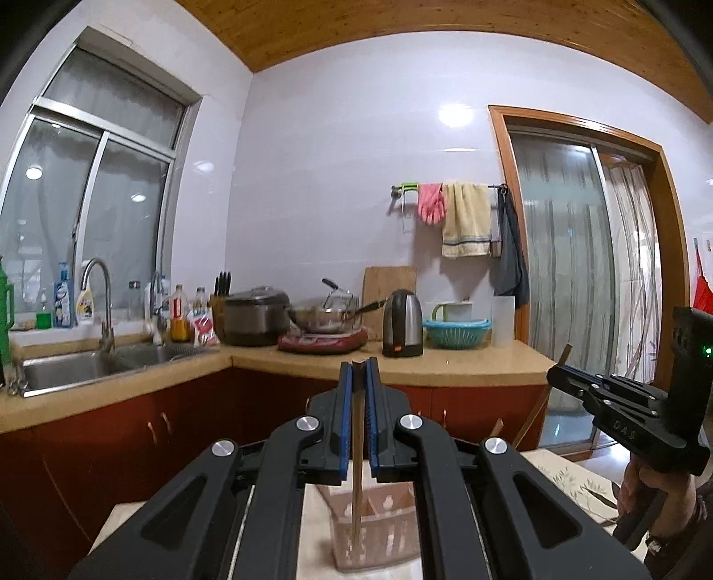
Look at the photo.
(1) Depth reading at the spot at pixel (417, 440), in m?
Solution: Approx. 0.067 m.
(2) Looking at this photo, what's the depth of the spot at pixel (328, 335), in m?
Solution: Approx. 1.026 m.
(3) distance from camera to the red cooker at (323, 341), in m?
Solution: Approx. 0.970 m.
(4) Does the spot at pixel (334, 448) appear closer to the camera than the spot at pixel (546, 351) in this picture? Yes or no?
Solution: Yes.
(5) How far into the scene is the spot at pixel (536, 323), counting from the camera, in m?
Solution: Approx. 1.353 m.
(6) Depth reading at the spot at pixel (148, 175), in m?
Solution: Approx. 1.142 m.
